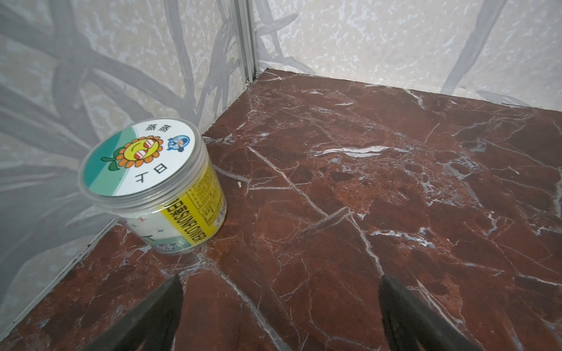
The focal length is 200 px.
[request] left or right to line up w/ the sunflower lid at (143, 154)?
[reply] Left.
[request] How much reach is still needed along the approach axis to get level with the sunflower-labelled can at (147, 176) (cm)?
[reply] Around 5.3 centimeters.
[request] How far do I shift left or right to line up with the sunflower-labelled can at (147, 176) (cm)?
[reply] 8.7 centimeters to the left.
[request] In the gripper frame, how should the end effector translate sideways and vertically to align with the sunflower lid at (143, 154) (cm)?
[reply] 9.8 centimeters to the left and 3.6 centimeters up.
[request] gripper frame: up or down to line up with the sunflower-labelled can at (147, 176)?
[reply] Up.
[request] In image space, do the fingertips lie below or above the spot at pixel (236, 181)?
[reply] Below.
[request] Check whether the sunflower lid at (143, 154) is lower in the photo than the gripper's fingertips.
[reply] No.
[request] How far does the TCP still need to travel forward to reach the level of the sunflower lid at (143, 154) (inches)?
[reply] Around 2.8 inches.
